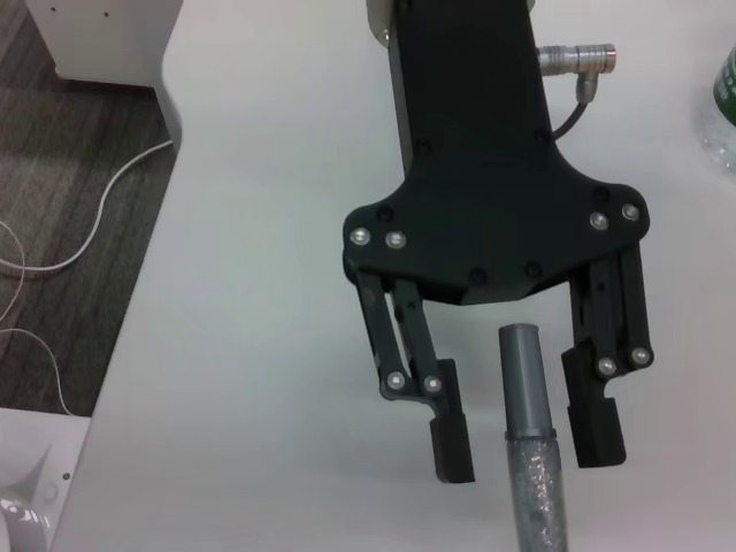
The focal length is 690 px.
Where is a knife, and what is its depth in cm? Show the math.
Position in the image: (523, 381)
Opposite edges: (506, 441), (555, 436)
Span in pixels = √((555 - 506)² + (441 - 436)²) = 49 px
True span ≈ 1.3 cm
Depth = focal length · true span / span in pixels = 690 · 1.3 / 49 = 18.3 cm
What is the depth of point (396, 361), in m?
0.179
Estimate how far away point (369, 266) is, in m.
0.181
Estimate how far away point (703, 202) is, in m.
0.344
